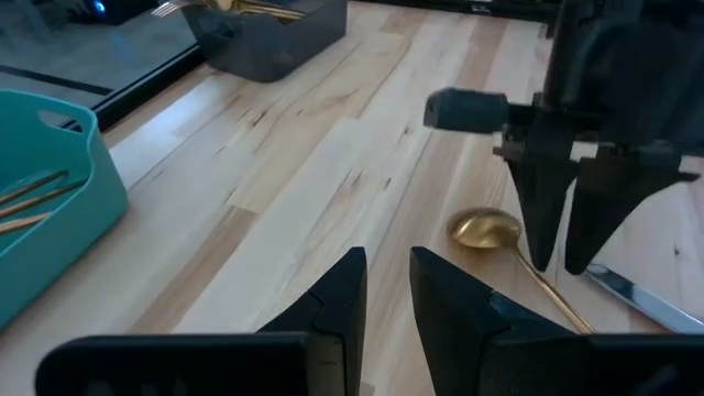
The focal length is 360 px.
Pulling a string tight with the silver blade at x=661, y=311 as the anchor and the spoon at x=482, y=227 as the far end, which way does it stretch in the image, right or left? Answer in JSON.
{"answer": "left"}
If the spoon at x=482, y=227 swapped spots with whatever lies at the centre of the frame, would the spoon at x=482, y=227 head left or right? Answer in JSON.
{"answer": "left"}
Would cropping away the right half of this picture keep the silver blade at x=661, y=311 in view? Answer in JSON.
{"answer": "no"}
